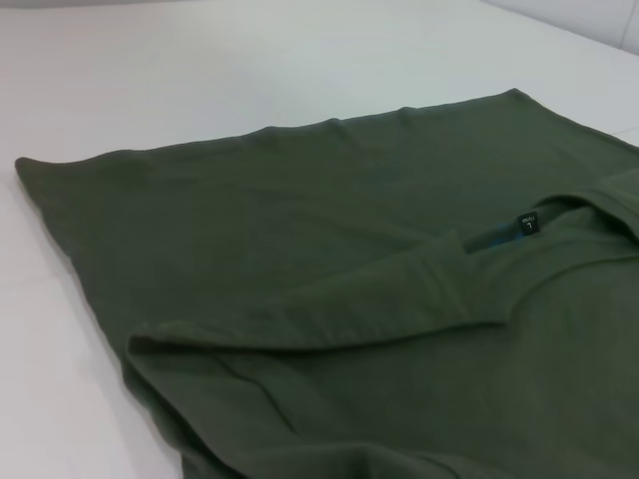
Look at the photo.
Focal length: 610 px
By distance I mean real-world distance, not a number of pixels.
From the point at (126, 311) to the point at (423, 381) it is 16 centimeters.
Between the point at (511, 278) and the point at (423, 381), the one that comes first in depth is the point at (423, 381).
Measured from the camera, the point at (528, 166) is 54 centimeters away.
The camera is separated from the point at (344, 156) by 52 centimeters.
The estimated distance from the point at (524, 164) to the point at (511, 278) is 18 centimeters.
